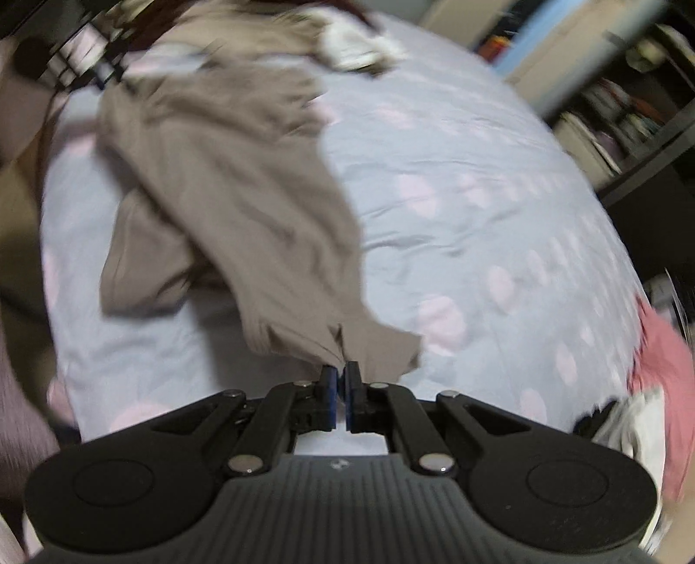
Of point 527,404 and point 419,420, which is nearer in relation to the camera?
point 419,420

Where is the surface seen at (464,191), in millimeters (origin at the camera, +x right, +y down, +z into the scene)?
(194, -159, 479)

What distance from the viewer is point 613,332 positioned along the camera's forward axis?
0.585 metres

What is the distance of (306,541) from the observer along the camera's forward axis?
1.55 inches

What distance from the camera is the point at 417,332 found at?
12.51 inches

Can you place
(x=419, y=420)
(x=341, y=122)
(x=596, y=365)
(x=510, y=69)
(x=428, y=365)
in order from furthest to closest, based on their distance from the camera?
(x=510, y=69) → (x=596, y=365) → (x=341, y=122) → (x=428, y=365) → (x=419, y=420)

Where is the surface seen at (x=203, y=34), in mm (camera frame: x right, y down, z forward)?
(-217, -398, 352)

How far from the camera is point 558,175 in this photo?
85.4 cm

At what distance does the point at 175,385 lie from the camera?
0.207 m

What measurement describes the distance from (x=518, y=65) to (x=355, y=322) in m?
3.753

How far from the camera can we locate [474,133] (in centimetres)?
62.3

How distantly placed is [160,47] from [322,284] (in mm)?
456

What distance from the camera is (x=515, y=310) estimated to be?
1.346 feet

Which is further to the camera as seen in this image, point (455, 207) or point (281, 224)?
point (455, 207)

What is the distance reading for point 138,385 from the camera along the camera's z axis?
0.637 feet

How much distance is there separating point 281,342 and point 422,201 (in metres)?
0.310

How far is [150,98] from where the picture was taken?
10.63 inches

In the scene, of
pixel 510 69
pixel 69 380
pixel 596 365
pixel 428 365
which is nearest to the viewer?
pixel 69 380

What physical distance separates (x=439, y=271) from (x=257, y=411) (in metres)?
0.323

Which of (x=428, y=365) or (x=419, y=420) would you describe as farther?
(x=428, y=365)

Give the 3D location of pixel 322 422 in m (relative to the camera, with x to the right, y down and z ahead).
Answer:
(-0.006, 0.039, 0.092)

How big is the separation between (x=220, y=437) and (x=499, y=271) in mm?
446

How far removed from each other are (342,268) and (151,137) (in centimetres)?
22.0
